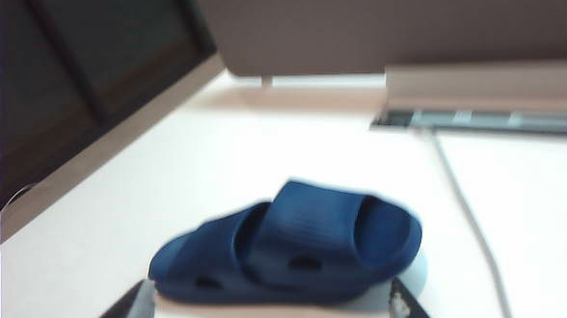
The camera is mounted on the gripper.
[request] Hey, is the blue slipper within 20 cm of your fingertips right now? Yes or no?
[reply] No
